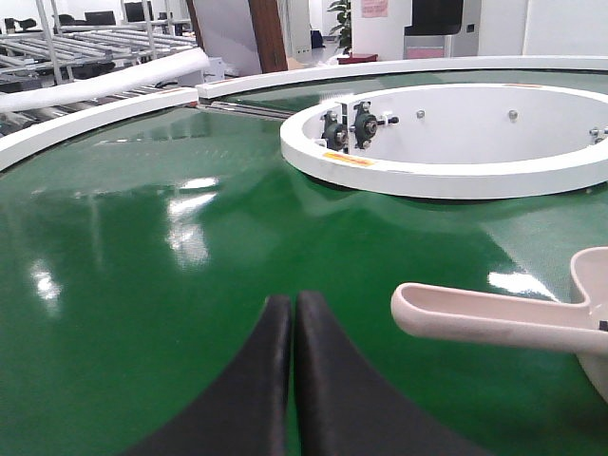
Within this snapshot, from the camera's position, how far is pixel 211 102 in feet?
4.485

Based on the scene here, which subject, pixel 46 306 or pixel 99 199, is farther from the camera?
pixel 99 199

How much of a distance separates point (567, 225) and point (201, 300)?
1.264ft

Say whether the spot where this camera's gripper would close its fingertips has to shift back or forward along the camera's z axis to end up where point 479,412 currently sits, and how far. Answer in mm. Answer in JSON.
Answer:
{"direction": "forward", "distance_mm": 170}

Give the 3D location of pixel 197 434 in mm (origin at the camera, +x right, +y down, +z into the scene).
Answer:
(-13, 31, 63)

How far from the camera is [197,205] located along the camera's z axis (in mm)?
634

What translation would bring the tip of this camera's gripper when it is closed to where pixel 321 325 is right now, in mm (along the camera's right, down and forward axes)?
(6, -5, -20)

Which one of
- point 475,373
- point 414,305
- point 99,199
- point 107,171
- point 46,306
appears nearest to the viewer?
point 414,305

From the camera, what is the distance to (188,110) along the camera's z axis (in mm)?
1268

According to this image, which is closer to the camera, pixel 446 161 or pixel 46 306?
pixel 46 306

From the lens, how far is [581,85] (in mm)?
1199

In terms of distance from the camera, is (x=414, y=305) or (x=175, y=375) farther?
(x=175, y=375)

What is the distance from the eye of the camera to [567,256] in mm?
445

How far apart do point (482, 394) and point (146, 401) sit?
22.1 centimetres

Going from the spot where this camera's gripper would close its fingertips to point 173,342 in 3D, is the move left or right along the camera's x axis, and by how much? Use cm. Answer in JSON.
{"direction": "left", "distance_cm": 9.5}

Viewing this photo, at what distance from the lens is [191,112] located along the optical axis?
1.235 meters

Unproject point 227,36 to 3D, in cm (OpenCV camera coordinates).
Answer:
(-28.9, -75.4, 208.2)

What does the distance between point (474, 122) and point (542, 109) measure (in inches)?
5.70

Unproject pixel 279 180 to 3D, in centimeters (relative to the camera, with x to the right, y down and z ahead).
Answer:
(-2.0, -4.0, 69.9)

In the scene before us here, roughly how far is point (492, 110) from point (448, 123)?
0.314ft

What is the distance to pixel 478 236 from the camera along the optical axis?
1.619ft

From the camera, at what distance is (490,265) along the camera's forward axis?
17.35 inches

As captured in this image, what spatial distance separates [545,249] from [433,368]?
0.690 ft

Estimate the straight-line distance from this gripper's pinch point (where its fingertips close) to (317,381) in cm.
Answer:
3.9

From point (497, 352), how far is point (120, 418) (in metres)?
0.261

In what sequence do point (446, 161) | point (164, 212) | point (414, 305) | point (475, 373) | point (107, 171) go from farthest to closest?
point (446, 161) → point (107, 171) → point (164, 212) → point (475, 373) → point (414, 305)

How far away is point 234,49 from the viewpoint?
6.846 ft
